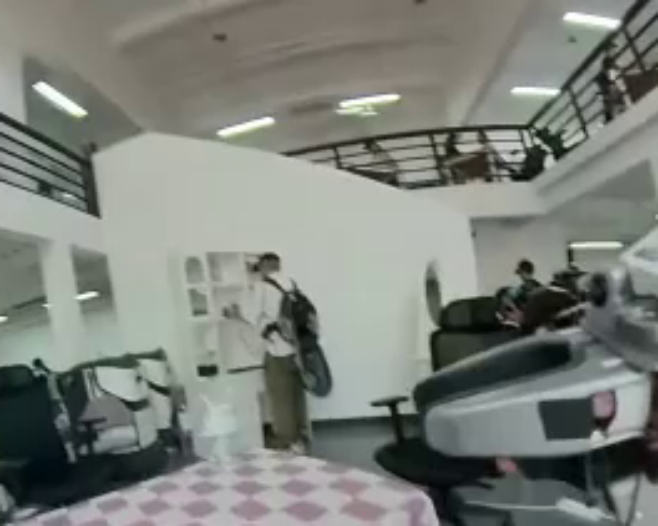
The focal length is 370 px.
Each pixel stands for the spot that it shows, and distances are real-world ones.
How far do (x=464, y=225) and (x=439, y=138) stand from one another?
108.43 inches

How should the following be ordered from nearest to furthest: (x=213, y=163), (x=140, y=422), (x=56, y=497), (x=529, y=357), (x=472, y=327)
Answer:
(x=529, y=357)
(x=56, y=497)
(x=472, y=327)
(x=140, y=422)
(x=213, y=163)

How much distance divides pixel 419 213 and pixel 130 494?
142.44 inches

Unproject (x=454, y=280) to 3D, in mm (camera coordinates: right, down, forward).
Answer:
(1166, 125, 3722)

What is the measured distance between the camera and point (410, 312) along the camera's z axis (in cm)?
355.2

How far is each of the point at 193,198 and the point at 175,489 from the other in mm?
3374

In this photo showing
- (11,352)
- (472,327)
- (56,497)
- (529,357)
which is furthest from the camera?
(11,352)

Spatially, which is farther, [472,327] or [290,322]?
[290,322]

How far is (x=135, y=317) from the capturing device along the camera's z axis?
358.8 cm

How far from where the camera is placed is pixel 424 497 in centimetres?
65.6

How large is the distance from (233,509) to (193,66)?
21.816 ft

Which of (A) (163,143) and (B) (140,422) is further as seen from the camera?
(A) (163,143)

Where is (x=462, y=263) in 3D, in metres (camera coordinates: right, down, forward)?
(1.251, -0.037, 3.800)

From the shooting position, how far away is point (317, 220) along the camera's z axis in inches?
146.14

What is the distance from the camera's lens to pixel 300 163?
12.755ft

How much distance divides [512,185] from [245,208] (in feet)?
12.653

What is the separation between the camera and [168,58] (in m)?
5.561

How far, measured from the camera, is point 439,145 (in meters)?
5.922

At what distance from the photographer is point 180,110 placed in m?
6.425

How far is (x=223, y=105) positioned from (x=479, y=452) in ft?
23.382

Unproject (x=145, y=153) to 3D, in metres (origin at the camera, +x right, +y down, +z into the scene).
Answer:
(-1.839, -1.282, 3.878)

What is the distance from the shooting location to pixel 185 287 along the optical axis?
3155 millimetres

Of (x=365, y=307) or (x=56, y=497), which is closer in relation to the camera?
(x=56, y=497)
